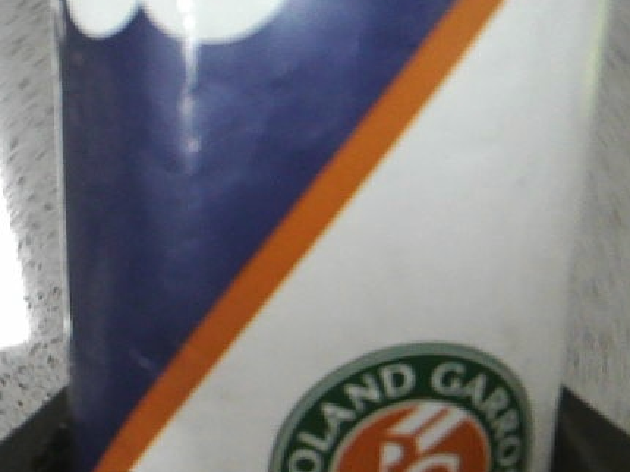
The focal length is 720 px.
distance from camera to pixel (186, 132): 0.071 m
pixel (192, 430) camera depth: 0.076 m
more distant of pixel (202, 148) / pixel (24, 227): pixel (24, 227)
